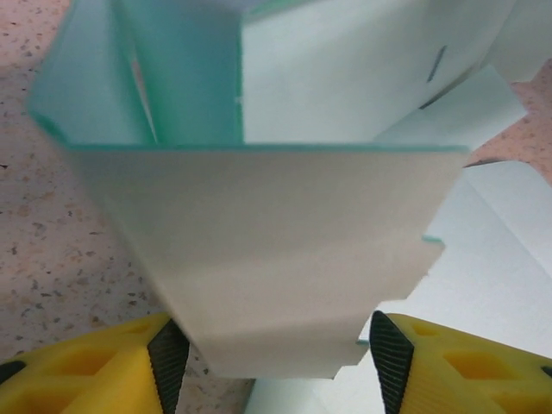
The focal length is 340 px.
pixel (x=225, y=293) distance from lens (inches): 2.6
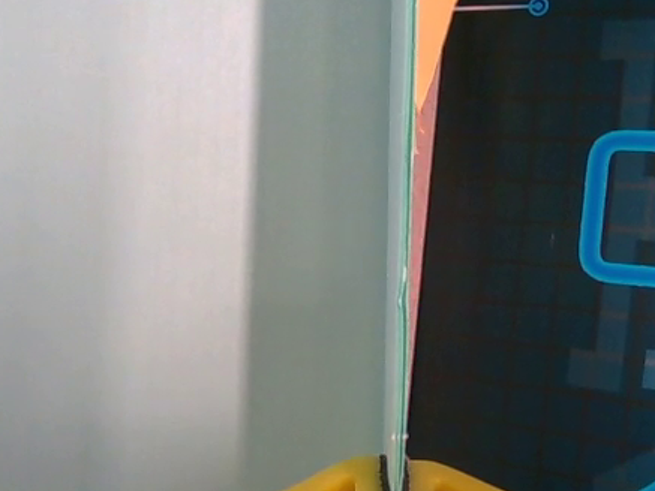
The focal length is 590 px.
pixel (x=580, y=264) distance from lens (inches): 19.7
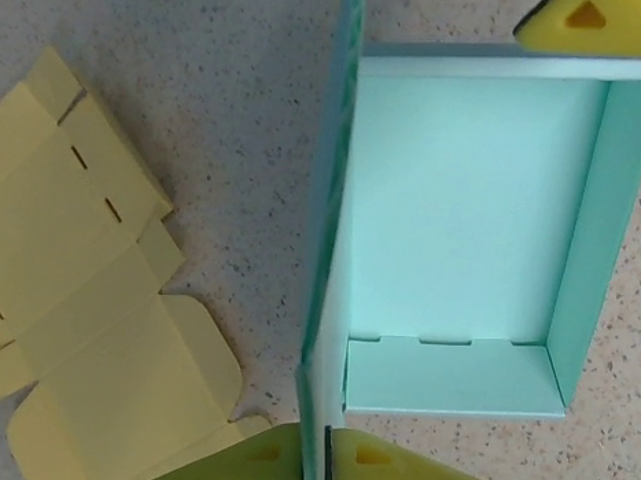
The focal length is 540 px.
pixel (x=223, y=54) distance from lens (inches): 13.8
